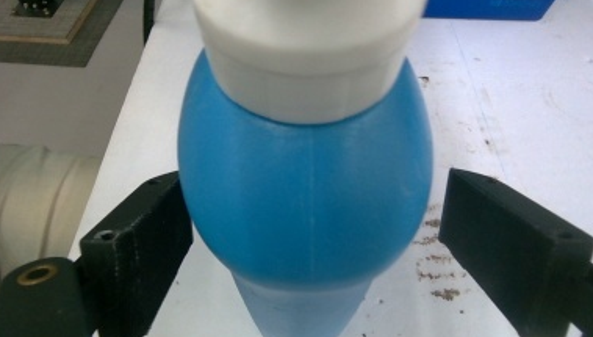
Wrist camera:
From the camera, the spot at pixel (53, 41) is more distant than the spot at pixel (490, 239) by 115 cm.
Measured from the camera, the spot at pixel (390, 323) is 20 cm away.
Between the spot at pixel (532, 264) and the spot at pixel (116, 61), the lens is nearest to the spot at pixel (532, 264).
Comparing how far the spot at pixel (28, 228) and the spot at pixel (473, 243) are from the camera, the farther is the spot at pixel (28, 228).
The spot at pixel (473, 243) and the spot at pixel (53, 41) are 156 cm apart.
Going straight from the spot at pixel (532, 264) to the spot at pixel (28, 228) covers 43 cm.
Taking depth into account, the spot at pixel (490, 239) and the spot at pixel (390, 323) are 13 cm apart.
